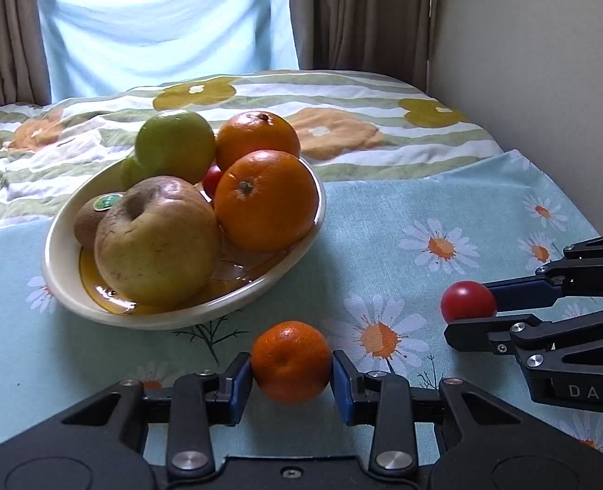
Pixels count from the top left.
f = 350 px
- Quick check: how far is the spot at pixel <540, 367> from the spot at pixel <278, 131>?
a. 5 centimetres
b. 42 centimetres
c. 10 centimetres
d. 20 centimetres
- d. 20 centimetres
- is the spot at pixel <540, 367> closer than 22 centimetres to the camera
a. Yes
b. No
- a. Yes
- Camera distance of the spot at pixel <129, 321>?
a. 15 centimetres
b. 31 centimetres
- a. 15 centimetres
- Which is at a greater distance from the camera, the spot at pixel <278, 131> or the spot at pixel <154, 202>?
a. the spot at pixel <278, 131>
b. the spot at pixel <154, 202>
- a. the spot at pixel <278, 131>
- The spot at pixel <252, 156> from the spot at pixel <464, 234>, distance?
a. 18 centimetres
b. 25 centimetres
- a. 18 centimetres
